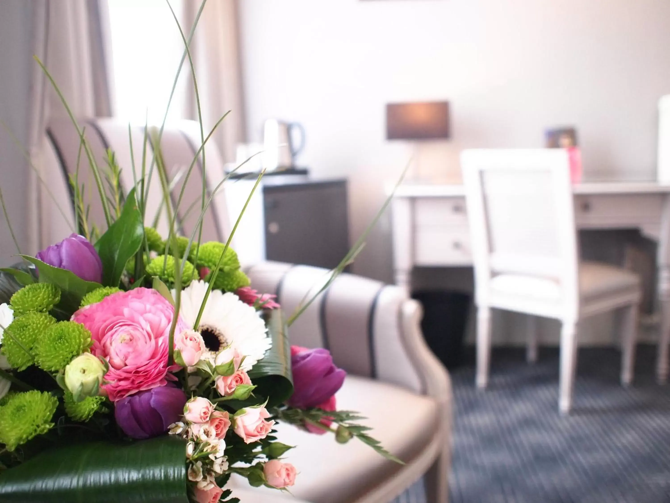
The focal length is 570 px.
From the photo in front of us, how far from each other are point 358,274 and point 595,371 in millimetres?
1006

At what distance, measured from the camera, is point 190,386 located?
0.41 m

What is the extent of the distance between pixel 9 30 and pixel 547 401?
1.83 m

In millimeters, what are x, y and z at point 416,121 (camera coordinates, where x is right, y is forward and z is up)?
(320, 2240, 509)

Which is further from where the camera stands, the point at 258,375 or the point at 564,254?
the point at 564,254

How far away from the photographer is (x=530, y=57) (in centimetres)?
229

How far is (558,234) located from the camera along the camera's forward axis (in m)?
1.72

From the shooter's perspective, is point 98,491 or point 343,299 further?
point 343,299

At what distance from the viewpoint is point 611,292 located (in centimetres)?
187

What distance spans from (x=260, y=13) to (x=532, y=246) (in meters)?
1.46

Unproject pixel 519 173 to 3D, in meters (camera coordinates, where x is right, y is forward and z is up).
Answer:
(0.57, 1.74, 0.24)

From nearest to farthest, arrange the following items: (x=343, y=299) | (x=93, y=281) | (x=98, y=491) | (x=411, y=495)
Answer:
(x=98, y=491) < (x=93, y=281) < (x=343, y=299) < (x=411, y=495)

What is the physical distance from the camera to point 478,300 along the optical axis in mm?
1987

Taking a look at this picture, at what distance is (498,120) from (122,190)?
6.47 feet

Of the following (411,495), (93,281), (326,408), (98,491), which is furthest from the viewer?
(411,495)

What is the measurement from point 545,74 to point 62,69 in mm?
1807

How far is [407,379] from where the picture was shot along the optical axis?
3.30 feet

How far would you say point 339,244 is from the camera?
2.19 metres

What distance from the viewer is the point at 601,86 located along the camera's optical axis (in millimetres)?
2283

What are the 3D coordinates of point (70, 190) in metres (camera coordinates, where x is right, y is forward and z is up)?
(-0.46, 0.99, 0.11)

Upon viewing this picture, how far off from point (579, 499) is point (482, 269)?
2.59ft

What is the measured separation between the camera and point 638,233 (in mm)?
2320

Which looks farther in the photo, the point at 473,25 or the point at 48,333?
the point at 473,25
